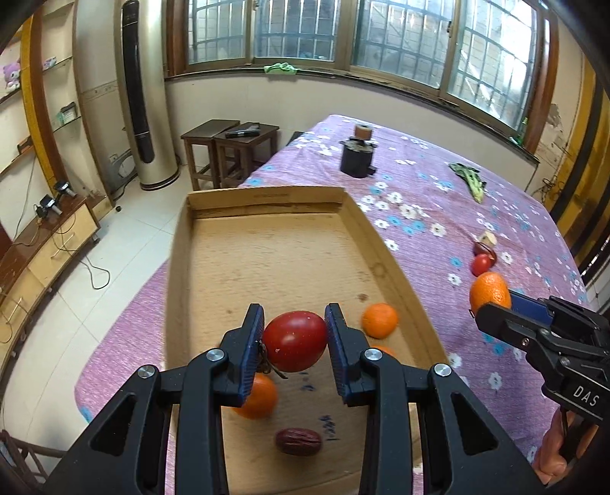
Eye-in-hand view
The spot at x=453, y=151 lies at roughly 41.9 in from the camera.
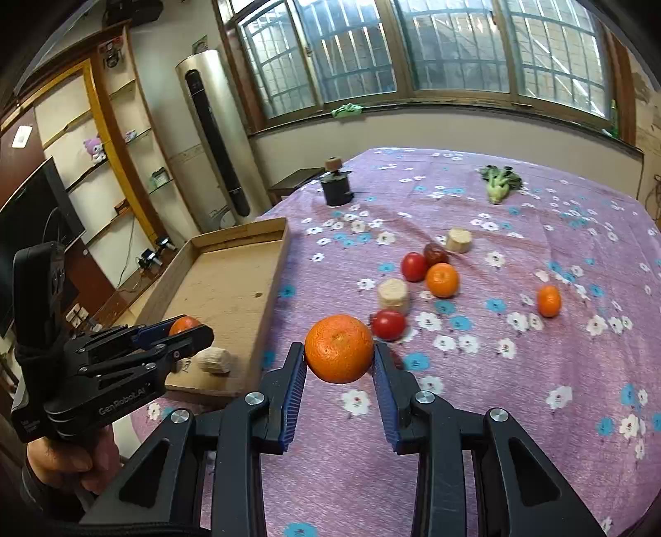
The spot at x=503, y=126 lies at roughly 33.8 in from the camera.
